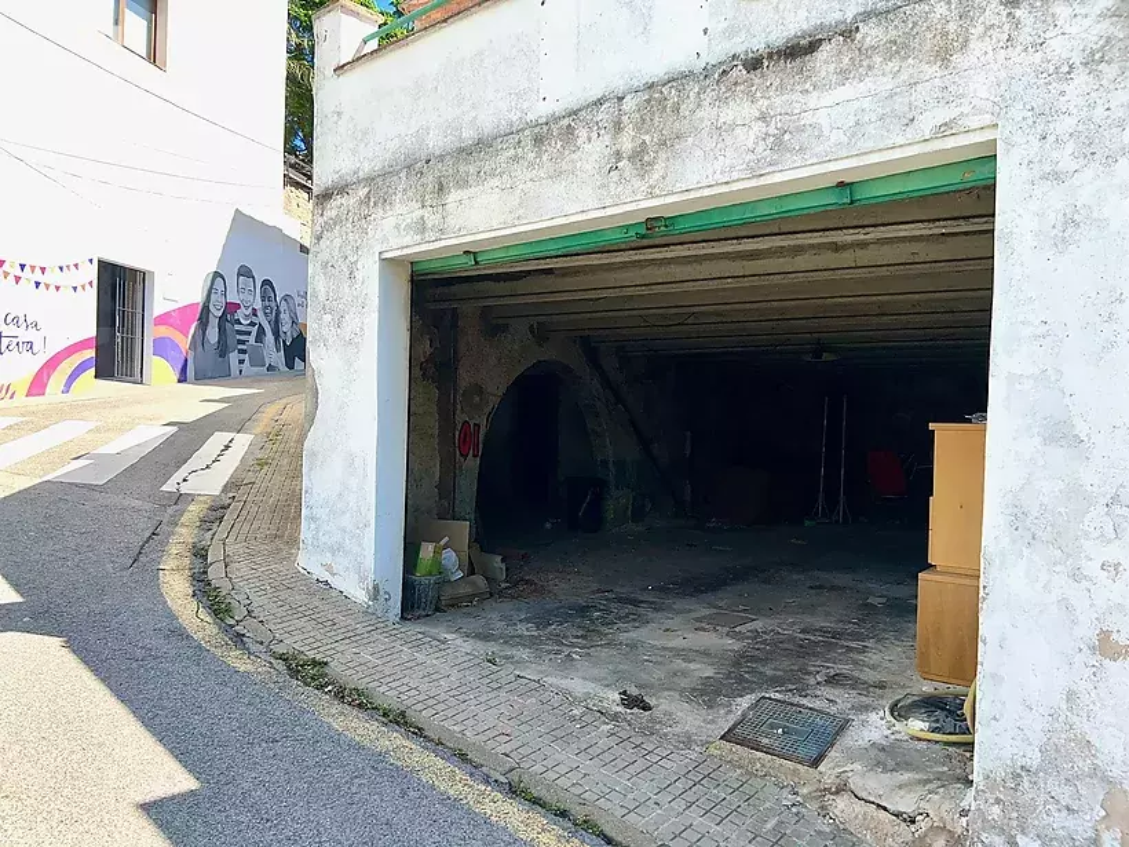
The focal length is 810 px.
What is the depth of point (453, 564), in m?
7.074
